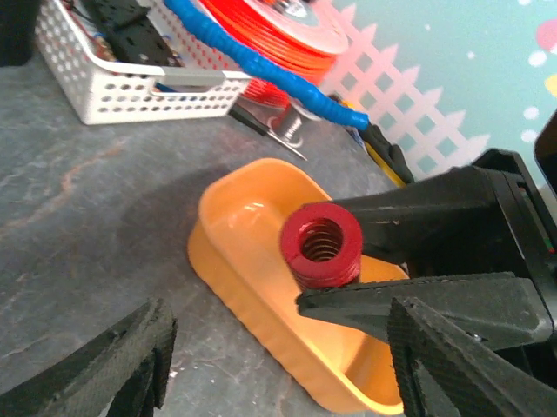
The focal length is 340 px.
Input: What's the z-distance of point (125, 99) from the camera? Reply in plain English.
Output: The z-distance from the camera to point (125, 99) is 13.7 in.
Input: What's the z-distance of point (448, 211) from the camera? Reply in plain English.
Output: The z-distance from the camera to point (448, 211) is 5.5 in.
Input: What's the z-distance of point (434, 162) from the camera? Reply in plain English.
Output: The z-distance from the camera to point (434, 162) is 26.2 in.
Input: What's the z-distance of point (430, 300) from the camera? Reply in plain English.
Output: The z-distance from the camera to point (430, 300) is 4.6 in.
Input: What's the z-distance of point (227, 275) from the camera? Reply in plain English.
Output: The z-distance from the camera to point (227, 275) is 10.9 in.
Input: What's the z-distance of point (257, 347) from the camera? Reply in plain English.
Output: The z-distance from the camera to point (257, 347) is 11.9 in.
